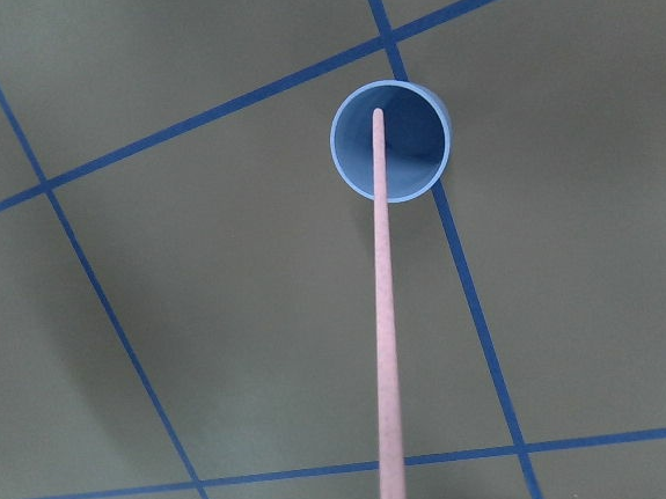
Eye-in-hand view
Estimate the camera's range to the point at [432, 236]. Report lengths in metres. About 0.47 metres from the camera.
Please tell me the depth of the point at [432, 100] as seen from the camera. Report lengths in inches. Approximately 13 inches.
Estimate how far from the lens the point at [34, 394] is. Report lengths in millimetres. 713 millimetres or so.
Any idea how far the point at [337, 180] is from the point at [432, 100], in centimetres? That's roughly 16 centimetres.
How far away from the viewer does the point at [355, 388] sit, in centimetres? I'd estimate 55 centimetres.
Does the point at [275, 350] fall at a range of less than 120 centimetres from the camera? yes
